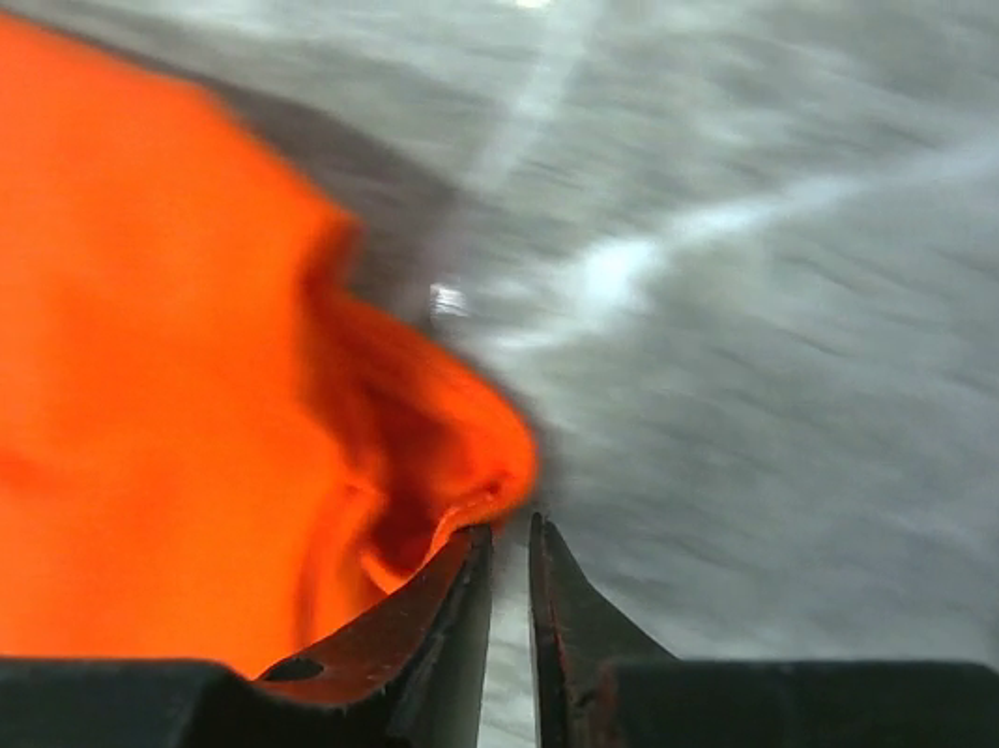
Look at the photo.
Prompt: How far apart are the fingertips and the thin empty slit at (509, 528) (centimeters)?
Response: 0.7 centimeters

